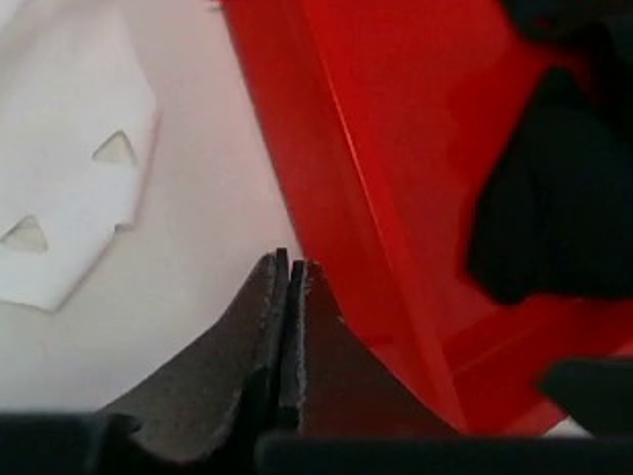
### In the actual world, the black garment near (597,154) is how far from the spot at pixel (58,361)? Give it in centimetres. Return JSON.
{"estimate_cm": 33.0}

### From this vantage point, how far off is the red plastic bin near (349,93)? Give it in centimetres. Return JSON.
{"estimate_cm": 32.2}

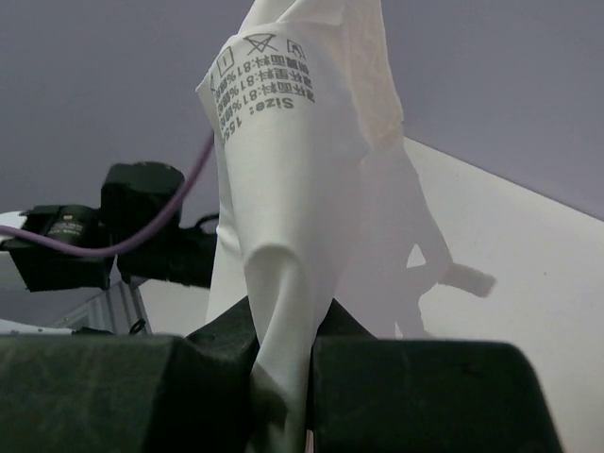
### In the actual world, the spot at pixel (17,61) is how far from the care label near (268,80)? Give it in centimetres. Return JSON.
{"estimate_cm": 65.1}

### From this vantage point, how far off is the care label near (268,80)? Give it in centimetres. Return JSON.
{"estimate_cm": 8.5}

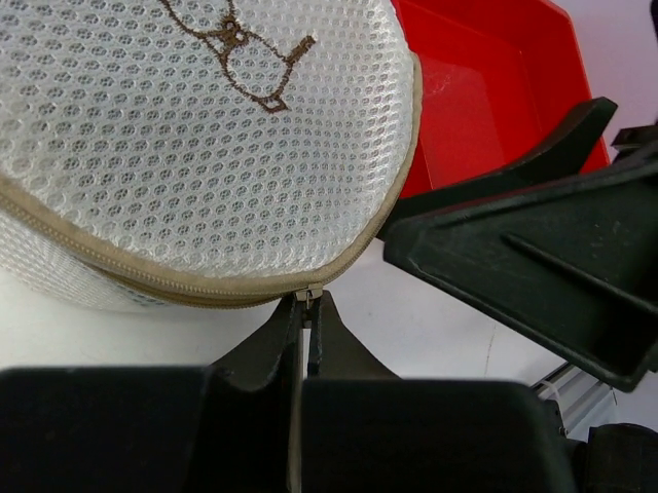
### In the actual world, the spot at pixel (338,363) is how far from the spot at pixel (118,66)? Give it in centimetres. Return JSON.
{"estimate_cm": 8.9}

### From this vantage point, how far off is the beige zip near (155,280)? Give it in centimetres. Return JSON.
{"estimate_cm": 10.0}

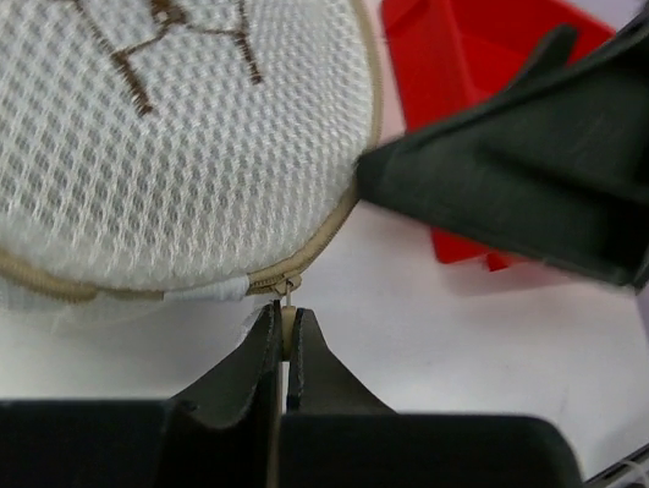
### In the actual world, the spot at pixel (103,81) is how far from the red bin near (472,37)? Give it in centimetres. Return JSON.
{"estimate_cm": 52.3}

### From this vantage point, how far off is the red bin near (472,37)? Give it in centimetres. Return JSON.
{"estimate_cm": 54.4}

